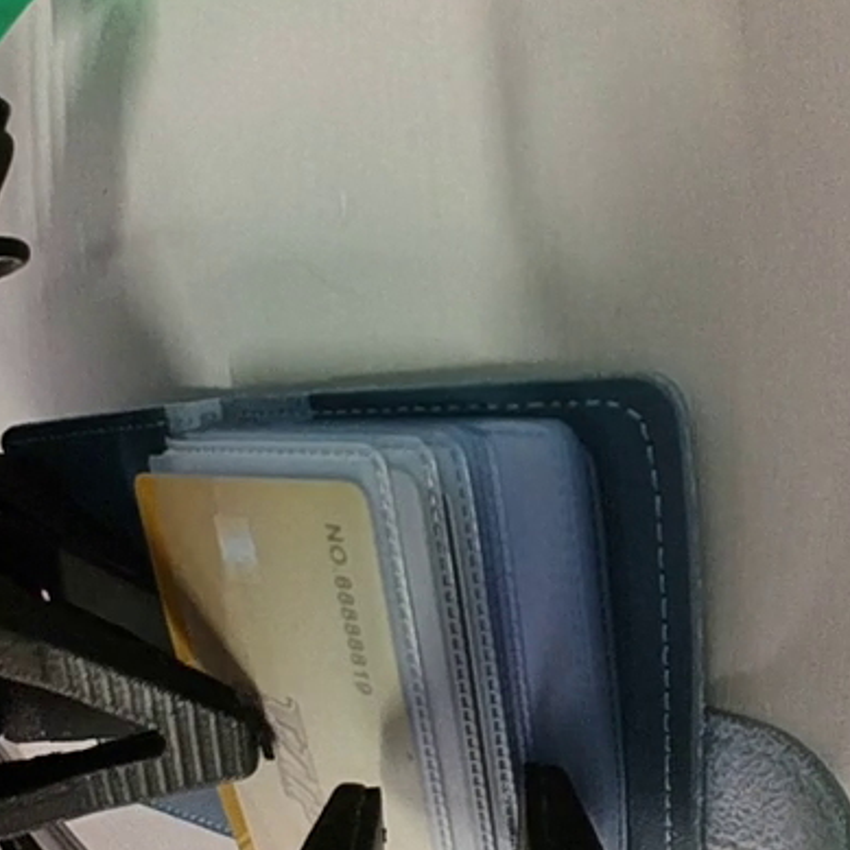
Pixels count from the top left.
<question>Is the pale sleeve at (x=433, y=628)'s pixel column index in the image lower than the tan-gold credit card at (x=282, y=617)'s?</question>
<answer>No</answer>
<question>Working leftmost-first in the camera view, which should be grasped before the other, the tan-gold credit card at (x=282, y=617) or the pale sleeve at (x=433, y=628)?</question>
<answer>The tan-gold credit card</answer>
